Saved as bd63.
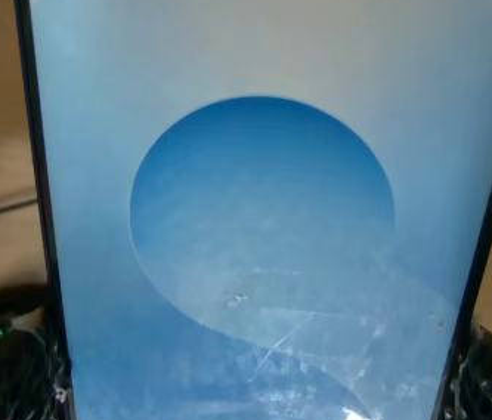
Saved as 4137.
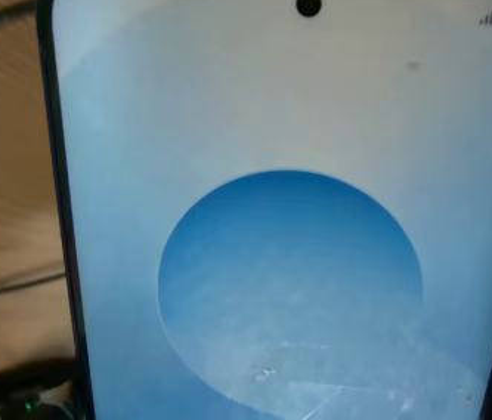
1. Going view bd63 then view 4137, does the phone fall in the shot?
Yes
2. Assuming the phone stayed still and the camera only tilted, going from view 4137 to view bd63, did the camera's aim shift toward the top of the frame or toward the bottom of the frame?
Toward the bottom of the frame
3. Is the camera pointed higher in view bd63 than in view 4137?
No
